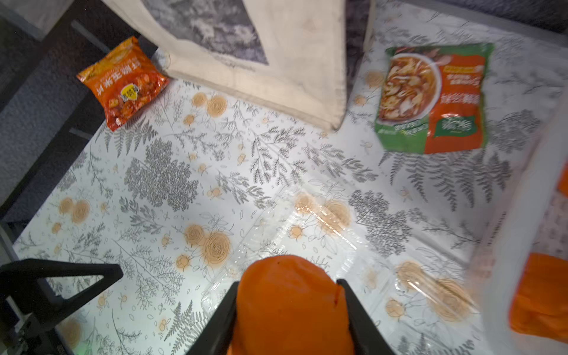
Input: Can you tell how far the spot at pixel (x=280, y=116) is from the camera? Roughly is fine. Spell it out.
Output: three hundred fifteen millimetres
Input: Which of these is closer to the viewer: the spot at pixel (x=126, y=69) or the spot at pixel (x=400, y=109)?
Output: the spot at pixel (x=400, y=109)
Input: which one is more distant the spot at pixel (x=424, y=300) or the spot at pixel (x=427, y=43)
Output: the spot at pixel (x=427, y=43)
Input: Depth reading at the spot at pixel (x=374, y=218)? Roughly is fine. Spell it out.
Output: two hundred fifty-four millimetres
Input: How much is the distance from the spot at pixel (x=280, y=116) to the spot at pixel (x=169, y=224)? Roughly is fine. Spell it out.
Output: two hundred thirty-eight millimetres
